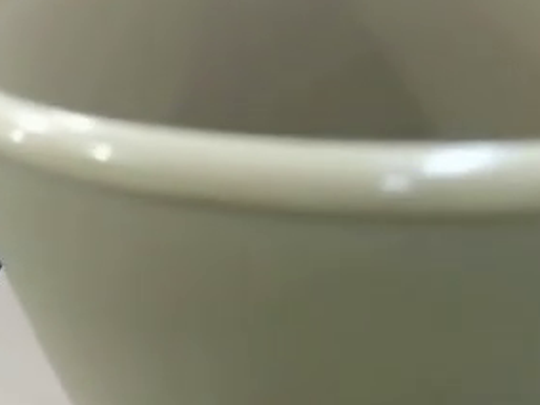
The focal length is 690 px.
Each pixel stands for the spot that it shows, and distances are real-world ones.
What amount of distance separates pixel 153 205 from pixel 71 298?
0.013m

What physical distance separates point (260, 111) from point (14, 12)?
4.2 centimetres

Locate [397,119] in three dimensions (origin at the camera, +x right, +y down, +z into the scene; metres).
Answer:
(0.020, -0.013, 0.106)

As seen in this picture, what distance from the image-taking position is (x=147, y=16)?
3.54 inches

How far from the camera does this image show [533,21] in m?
0.090

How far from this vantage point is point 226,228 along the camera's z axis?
4.1 centimetres

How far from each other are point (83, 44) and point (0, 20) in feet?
0.047

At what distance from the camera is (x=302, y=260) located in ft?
0.136

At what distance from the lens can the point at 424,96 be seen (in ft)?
0.338

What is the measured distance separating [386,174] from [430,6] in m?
0.066

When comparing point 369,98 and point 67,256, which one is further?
point 369,98

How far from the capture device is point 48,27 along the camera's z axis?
7.8 centimetres

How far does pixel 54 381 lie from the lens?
0.235 meters

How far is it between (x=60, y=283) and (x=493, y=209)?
31 millimetres

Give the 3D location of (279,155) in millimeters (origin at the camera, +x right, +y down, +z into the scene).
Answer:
(1, -3, 40)

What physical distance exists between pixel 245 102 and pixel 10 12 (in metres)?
0.039

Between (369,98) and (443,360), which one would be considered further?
(369,98)

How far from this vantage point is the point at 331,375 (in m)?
0.046

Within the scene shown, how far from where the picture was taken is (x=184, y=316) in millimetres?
46

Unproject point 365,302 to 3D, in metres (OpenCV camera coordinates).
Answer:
(0.006, 0.006, 0.042)

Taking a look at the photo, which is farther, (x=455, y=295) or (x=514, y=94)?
(x=514, y=94)
